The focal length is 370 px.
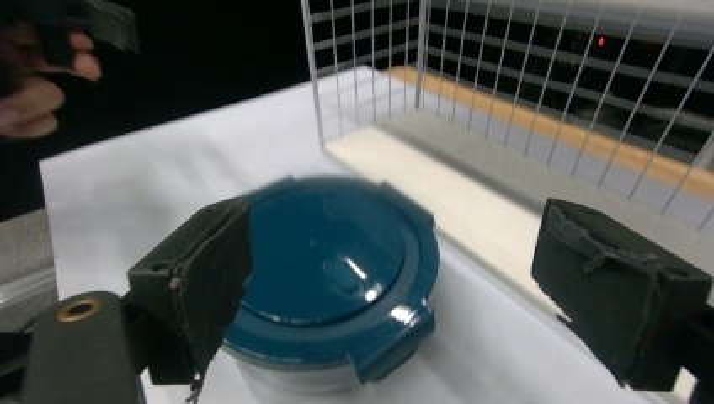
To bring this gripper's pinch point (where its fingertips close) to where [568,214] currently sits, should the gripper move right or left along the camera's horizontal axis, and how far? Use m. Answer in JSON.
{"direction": "right", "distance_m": 0.040}

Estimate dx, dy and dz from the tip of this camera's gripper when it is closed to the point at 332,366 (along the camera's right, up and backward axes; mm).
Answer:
(-20, -70, -57)

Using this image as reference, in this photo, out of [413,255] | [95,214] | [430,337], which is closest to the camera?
[413,255]

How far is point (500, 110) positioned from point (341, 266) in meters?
0.38

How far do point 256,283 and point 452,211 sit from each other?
19.1 cm

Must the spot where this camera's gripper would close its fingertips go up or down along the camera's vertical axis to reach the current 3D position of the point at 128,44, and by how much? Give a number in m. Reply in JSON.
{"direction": "up", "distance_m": 0.112}

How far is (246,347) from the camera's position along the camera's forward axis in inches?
6.72

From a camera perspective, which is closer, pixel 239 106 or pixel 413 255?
pixel 413 255

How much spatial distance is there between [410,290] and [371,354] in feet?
0.13

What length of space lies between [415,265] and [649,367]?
143mm

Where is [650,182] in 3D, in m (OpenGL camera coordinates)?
(0.282, 0.018, -0.348)

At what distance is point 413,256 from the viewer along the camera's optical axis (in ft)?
0.69

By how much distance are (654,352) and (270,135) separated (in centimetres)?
45.5

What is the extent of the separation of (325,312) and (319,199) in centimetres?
8.9

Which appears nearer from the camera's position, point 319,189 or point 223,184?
point 319,189

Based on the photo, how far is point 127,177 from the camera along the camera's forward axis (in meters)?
0.41

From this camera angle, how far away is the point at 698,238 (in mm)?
286

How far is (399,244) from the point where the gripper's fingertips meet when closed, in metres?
0.11

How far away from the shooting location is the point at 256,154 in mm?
440

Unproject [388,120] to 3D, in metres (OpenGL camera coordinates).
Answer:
(0.040, 0.104, -0.467)

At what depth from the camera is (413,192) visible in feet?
1.14

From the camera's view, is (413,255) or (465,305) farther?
(465,305)

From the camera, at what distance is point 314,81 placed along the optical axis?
39.3cm

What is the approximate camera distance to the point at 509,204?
1.074 feet

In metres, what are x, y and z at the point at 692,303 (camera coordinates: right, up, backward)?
(0.056, -0.017, -0.061)

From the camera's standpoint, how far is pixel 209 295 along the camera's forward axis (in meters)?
0.07

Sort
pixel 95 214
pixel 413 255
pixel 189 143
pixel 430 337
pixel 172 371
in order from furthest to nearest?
pixel 189 143
pixel 95 214
pixel 430 337
pixel 413 255
pixel 172 371
